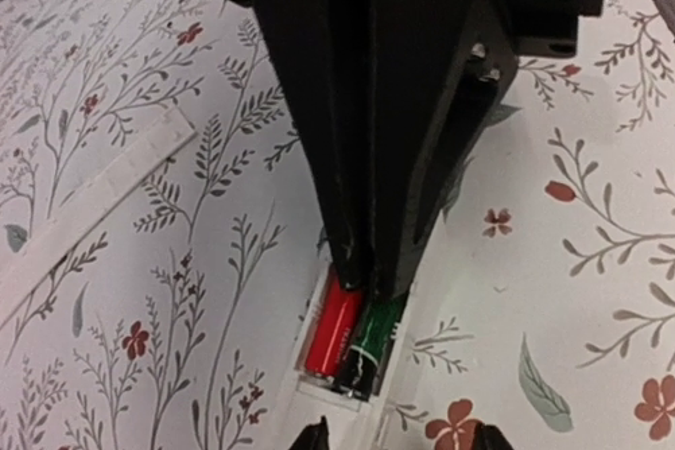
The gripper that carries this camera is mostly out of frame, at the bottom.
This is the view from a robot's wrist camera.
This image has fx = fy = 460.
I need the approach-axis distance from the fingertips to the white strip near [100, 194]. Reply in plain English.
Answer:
Projected onto the approach axis, the distance from the fingertips to the white strip near [100, 194] comes to 0.112 m.
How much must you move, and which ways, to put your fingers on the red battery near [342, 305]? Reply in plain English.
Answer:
Along the gripper's own axes, the red battery near [342, 305] is offset from the fingertips by 0.016 m to the left, 0.012 m up and 0.037 m forward.
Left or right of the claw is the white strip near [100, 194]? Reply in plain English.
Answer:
Horizontally, the white strip near [100, 194] is offset from the gripper to the left.
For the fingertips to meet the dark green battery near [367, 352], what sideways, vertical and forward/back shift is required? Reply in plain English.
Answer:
Seen from the gripper's frame, the fingertips reach the dark green battery near [367, 352] by moving 0.009 m to the left, 0.002 m up and 0.029 m forward.
